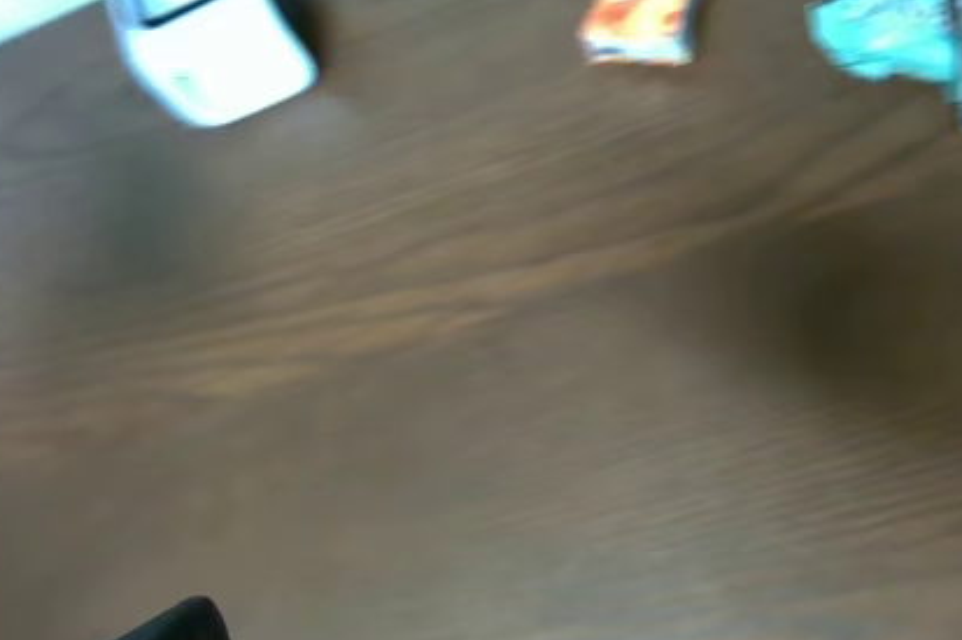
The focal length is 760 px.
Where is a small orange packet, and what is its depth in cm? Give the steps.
Position in the image: (637, 24)
Edge pixels: (591, 7), (694, 11)
Apparent span = √((694 − 591)² + (11 − 7)²) = 103 px
Real span ≈ 5.4 cm
Distance from the camera = focal length × real span / apparent span = 760 × 5.4 / 103 = 39.8 cm
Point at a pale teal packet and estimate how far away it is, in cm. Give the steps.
Position in the image: (881, 29)
Edge pixels: (809, 19), (949, 19)
Apparent span = 949 − 809 = 140 px
Real span ≈ 6.0 cm
Distance from the camera = focal length × real span / apparent span = 760 × 6.0 / 140 = 32.6 cm
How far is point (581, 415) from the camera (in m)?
0.355
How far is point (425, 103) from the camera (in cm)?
43.9
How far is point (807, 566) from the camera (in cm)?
30.8
